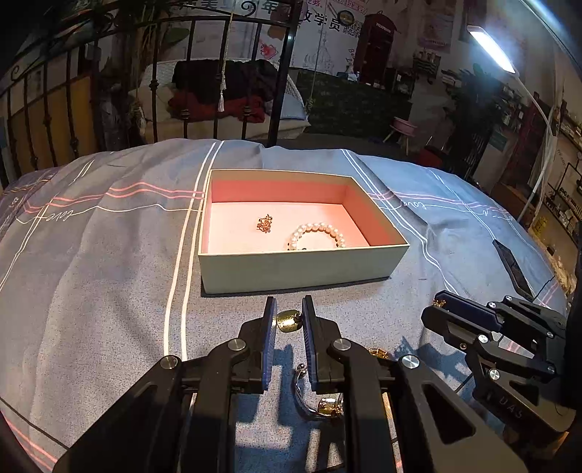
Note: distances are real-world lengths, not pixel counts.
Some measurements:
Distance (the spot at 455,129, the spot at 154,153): 2.93m.
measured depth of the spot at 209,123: 1.05m.
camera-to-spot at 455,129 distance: 1.85m.
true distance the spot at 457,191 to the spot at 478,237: 0.24m.
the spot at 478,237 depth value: 0.34m.
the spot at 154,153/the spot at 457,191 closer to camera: The spot at 154,153.
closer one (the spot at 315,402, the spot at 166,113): The spot at 315,402.
